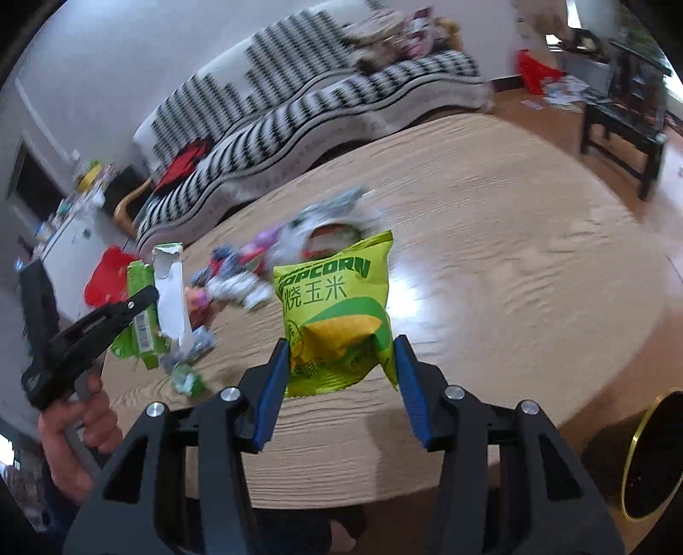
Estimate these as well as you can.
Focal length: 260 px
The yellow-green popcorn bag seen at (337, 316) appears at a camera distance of 4.7 in.
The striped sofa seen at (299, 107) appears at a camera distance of 31.1 in.
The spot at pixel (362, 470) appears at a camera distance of 6.9 in.
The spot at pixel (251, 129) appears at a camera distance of 35.9 in.
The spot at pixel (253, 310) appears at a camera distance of 13.3 in.
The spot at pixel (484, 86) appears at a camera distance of 26.5 in.
